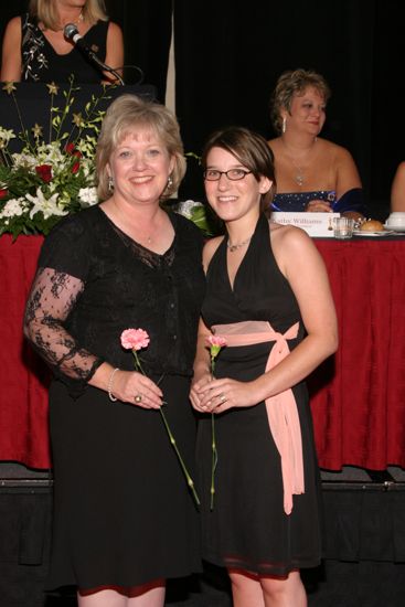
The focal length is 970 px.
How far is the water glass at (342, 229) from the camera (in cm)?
370.3
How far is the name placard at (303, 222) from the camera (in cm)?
376.8
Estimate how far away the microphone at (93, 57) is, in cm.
358.4
